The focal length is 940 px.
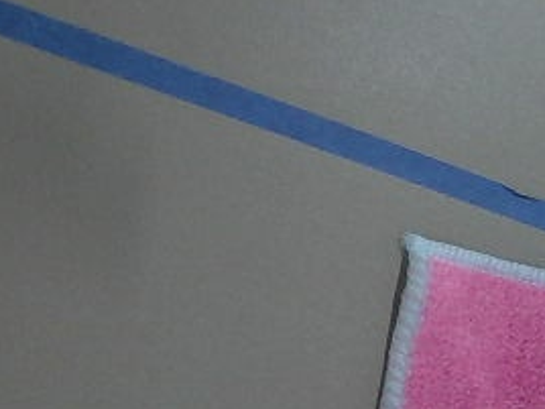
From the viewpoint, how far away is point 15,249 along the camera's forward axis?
25.2cm

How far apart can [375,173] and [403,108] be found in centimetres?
2.4

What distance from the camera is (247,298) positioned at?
0.273m

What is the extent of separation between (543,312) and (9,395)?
166mm

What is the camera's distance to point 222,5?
281mm

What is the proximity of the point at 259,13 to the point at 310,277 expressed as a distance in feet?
0.267

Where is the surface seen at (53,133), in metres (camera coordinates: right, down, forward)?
(-0.060, -0.020, 0.259)

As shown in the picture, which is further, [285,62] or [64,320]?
[285,62]

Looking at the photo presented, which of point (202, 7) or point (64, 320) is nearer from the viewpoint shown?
point (64, 320)

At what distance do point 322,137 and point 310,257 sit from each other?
1.44 inches

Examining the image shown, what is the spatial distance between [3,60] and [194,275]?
0.261ft

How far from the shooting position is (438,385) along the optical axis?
291 millimetres

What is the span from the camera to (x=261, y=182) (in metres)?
0.279

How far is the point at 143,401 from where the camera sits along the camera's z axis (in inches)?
10.22

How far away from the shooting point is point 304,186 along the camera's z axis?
283mm

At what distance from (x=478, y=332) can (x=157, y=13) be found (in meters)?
0.139

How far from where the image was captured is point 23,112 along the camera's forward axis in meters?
0.256

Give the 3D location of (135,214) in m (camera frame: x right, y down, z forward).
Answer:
(-0.038, 0.003, 0.264)

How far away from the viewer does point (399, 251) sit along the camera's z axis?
29.2cm

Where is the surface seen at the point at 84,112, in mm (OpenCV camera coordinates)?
(-52, -26, 262)
